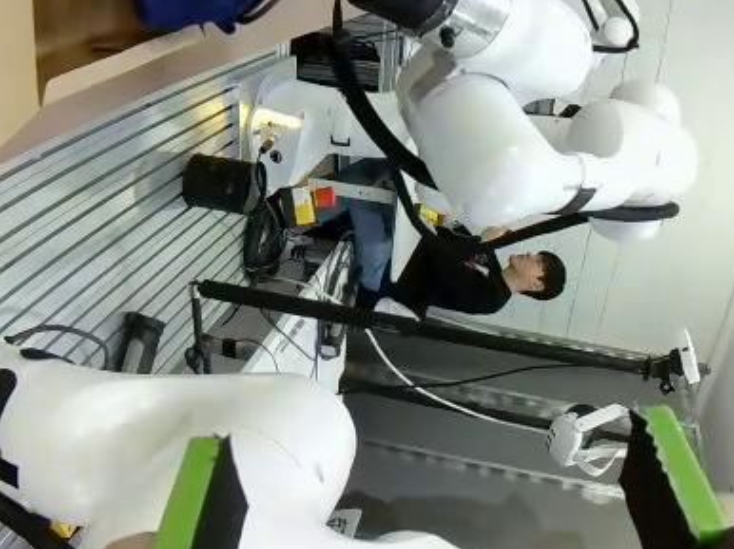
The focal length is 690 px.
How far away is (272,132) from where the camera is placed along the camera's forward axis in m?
1.11

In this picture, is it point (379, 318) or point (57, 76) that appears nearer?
point (57, 76)

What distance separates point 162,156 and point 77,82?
545 millimetres

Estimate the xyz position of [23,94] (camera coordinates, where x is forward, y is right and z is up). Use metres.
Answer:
(0.305, -0.170, 0.088)

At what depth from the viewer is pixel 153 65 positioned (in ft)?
1.90

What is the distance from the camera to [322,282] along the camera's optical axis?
1.34m

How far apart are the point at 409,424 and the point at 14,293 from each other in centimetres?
310.0

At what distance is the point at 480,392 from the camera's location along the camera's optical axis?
3.70 metres

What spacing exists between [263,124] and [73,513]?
32.15 inches

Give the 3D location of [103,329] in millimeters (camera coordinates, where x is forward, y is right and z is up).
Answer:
(823, -330, -69)

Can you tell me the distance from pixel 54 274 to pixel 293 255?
0.67 metres

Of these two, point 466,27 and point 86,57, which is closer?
point 86,57

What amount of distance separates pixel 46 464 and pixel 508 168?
377 mm

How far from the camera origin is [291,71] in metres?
1.19

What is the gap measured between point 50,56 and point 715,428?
151.13 inches

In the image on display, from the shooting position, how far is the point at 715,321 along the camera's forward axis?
3.58 metres

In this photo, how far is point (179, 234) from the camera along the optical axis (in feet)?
3.20

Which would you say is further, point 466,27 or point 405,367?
point 405,367

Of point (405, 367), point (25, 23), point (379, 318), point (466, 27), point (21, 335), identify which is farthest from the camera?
point (405, 367)

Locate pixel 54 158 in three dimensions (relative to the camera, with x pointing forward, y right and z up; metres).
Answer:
(0.669, -0.329, 0.121)

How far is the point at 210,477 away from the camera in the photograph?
0.389 feet

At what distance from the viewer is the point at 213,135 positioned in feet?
3.32

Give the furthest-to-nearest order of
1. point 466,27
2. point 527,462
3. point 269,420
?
point 527,462, point 466,27, point 269,420
